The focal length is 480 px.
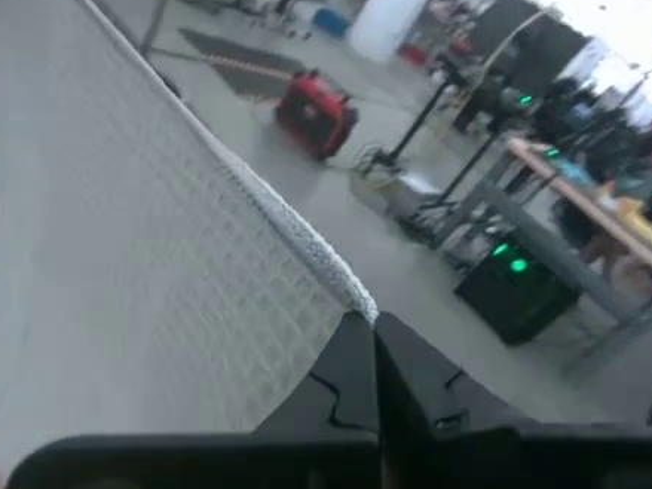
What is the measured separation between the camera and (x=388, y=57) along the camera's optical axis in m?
5.082

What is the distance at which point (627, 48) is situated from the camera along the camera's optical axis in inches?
145.25

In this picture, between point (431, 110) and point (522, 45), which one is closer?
point (522, 45)

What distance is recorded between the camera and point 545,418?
2454mm

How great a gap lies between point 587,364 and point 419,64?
3383 millimetres

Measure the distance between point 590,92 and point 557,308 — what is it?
1.521 metres

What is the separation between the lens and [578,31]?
9.189 ft

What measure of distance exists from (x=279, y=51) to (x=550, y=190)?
8.886 ft

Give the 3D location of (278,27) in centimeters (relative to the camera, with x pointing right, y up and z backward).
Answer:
(-49.6, 225.1, -500.2)

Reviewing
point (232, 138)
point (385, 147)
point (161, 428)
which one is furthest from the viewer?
point (385, 147)

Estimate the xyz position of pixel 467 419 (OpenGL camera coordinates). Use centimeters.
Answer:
(1.8, -2.2, -6.1)

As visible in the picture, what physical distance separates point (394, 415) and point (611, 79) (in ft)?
12.821

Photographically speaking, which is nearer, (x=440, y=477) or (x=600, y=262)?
(x=440, y=477)

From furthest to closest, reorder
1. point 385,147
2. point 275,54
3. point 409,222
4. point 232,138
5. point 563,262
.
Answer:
1. point 275,54
2. point 385,147
3. point 409,222
4. point 232,138
5. point 563,262

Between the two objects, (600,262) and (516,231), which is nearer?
(516,231)

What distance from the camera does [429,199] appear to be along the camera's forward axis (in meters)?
3.528

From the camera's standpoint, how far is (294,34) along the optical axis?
5.063m

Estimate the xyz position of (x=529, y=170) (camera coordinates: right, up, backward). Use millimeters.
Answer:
(1383, 505, -3294)

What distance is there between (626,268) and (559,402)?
1.144m

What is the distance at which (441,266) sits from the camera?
3.174 meters

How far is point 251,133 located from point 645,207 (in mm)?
2464

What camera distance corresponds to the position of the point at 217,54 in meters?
3.829

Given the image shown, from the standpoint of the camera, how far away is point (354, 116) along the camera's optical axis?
329.0cm
